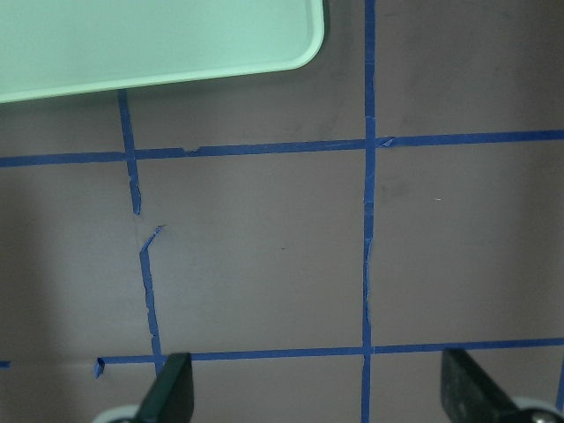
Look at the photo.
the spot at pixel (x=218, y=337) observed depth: 47.1 cm
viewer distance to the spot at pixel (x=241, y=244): 44.2 cm
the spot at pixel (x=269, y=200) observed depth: 42.9 cm
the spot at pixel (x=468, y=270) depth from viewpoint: 45.1 cm
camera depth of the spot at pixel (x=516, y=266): 45.0 cm
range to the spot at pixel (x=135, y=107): 40.4 cm
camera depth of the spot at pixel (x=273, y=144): 41.4 cm
